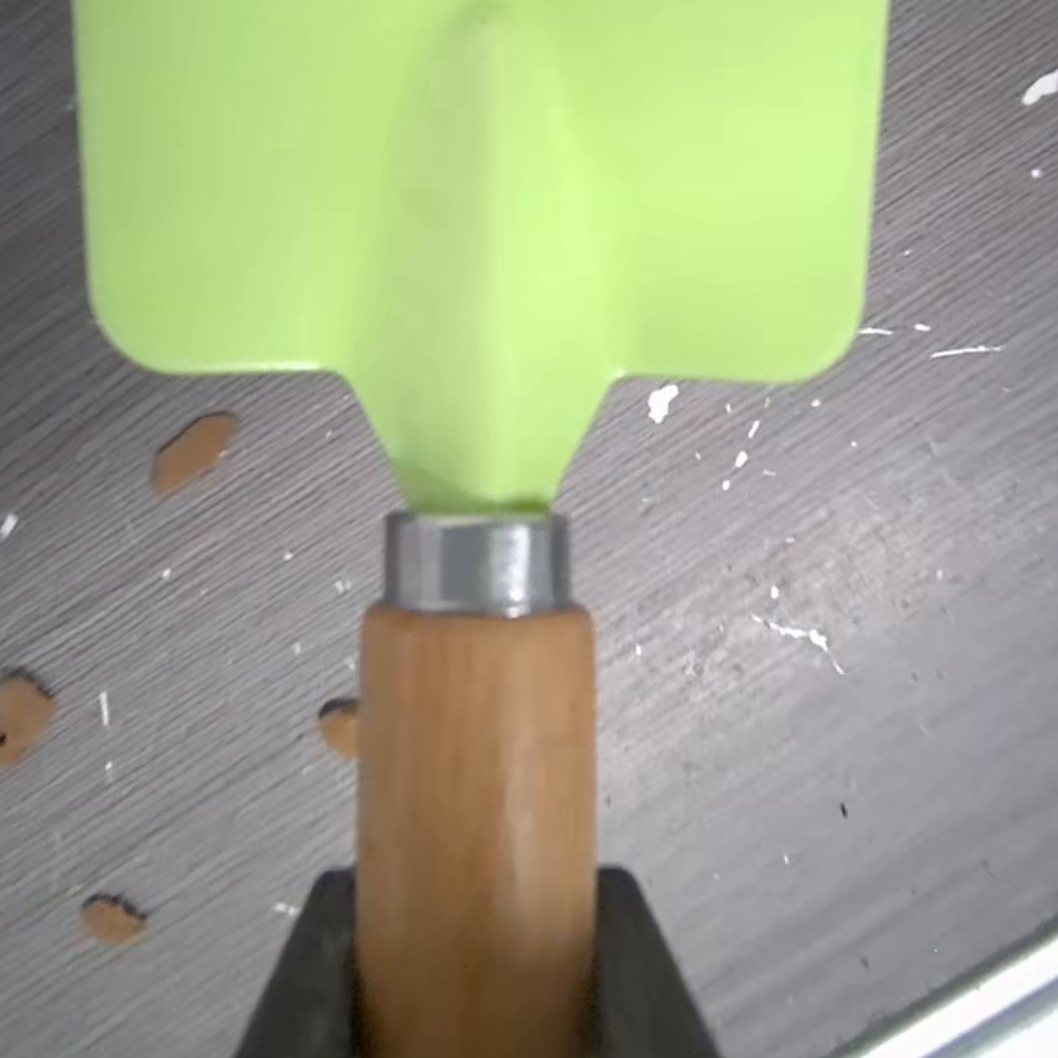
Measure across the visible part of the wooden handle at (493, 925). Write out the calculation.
Real size ≈ 1.9 cm
Endpoints: (357, 923), (594, 927)
Size in the image = √((594 - 357)² + (927 - 923)²) = 237 px
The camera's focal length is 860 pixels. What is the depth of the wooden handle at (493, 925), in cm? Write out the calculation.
Depth = focal length × real size / size in the image = 860 × 1.9 / 237 = 6.9 cm
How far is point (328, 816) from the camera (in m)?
0.25
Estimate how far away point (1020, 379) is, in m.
0.25
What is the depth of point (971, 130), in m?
0.24
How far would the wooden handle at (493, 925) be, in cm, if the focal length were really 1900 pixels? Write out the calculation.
Depth = focal length × real size / size in the image = 1900 × 1.9 / 237 = 15.2 cm
